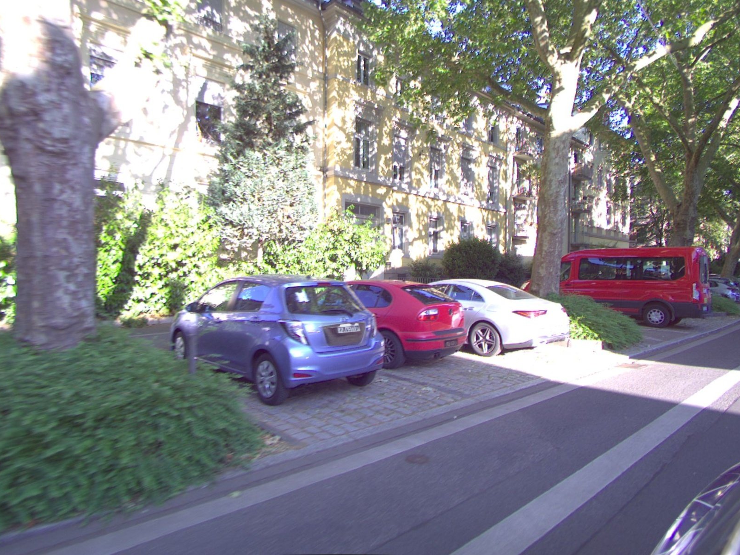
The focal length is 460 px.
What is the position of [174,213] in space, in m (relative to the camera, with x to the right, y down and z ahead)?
(-5.45, -1.70, 12.42)

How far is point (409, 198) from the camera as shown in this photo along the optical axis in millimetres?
24607

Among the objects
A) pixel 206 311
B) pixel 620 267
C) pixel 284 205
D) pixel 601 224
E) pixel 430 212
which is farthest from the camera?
pixel 601 224

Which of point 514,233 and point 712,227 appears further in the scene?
point 712,227

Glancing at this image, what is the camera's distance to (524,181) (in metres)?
32.5

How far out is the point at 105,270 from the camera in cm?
1049

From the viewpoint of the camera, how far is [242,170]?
13.3 metres

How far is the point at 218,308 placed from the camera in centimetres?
666

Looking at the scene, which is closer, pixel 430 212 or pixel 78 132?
pixel 78 132

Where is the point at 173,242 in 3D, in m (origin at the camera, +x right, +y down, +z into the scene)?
(-5.20, -0.89, 11.80)

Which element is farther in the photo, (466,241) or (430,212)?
(430,212)

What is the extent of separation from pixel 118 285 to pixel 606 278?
1489cm

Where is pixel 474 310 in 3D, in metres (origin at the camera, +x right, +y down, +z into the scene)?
(2.03, 0.62, 9.17)

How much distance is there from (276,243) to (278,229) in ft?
5.64

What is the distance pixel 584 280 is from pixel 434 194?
11.2m

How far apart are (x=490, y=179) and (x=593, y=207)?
1802 cm

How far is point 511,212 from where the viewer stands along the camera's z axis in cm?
3258

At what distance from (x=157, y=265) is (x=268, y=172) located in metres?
4.16

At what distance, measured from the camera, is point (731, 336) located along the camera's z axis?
12870 millimetres

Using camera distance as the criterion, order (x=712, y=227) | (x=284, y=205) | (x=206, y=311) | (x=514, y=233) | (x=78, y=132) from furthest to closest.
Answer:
(x=712, y=227) → (x=514, y=233) → (x=284, y=205) → (x=206, y=311) → (x=78, y=132)

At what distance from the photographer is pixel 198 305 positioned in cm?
673

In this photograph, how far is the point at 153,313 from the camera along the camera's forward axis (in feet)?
37.7

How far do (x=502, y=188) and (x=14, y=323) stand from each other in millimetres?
30810
